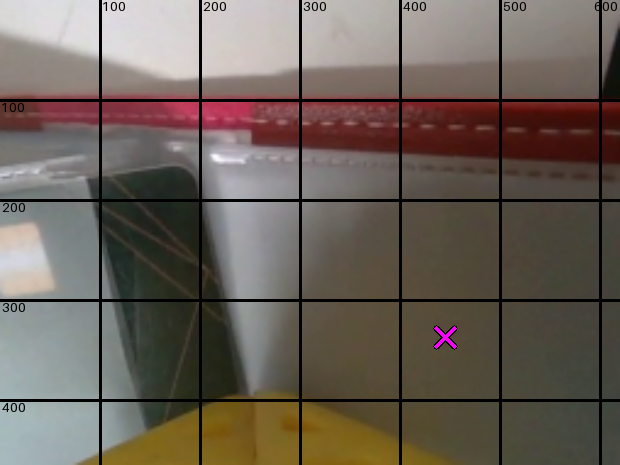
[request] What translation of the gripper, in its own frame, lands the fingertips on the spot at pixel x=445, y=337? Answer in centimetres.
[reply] Right 2.4 centimetres / up 2.1 centimetres / back 0.4 centimetres
